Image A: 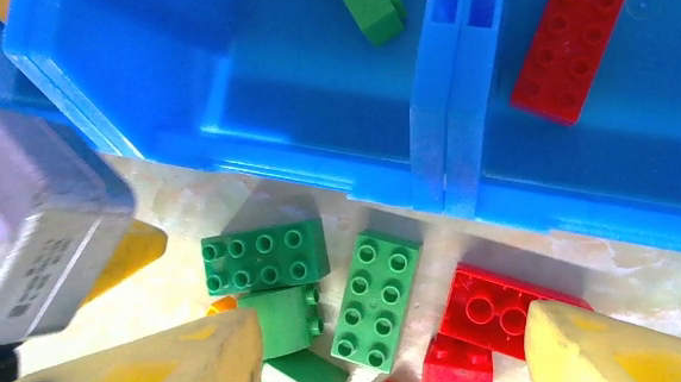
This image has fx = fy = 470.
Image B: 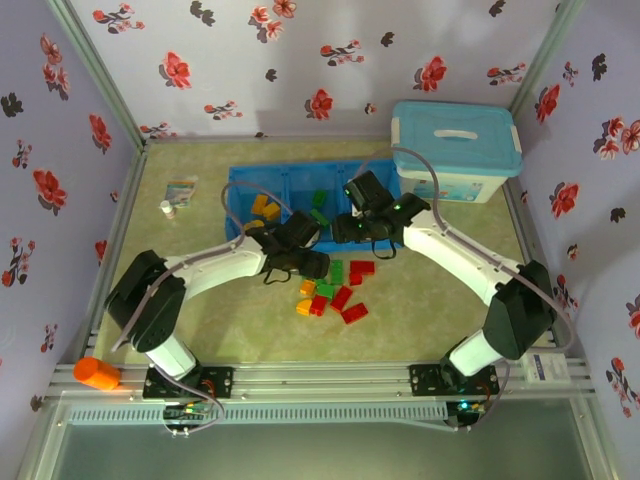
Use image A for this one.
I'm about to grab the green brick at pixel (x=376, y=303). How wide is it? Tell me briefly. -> Looks like 31mm.
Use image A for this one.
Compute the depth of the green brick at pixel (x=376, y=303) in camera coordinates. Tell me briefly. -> 227mm or so.
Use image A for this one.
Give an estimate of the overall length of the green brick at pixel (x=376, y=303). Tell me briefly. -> Around 65mm long.
